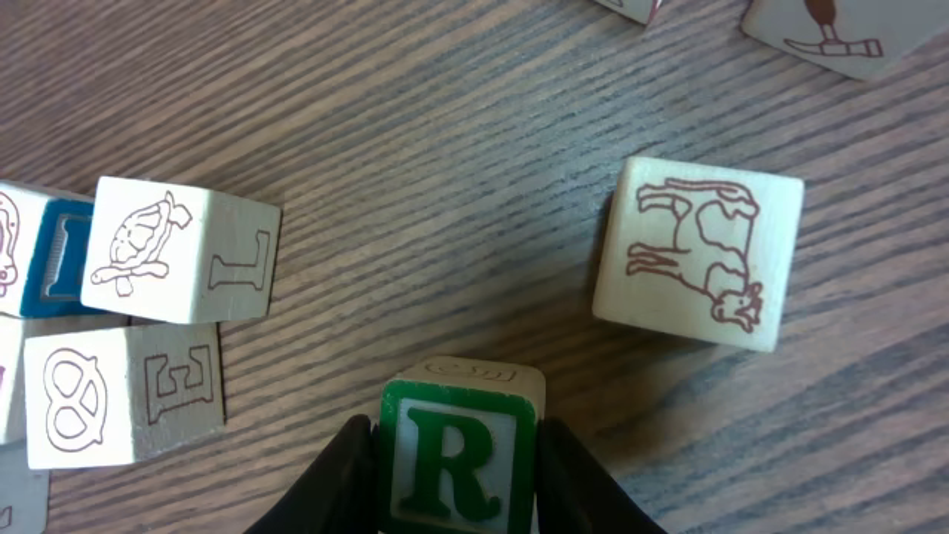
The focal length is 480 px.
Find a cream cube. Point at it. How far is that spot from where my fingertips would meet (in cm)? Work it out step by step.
Where the fingertips would meet: pixel (469, 441), depth ≈ 9.5 cm
Cream cube: pixel (703, 220), depth ≈ 8.2 cm
Ahead = object depth − fingertip depth = 8.2 − 9.5 = -1.3 cm
Right of the fingertips ≈ 4.0 cm
Down from the fingertips ≈ -4.2 cm
Total distance = √(ahead² + right² + down²) = √((-1.3)² + 4.0² + (-4.2)²) = 5.9 cm
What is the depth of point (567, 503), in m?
0.068
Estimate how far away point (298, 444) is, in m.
0.129
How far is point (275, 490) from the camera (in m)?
0.129
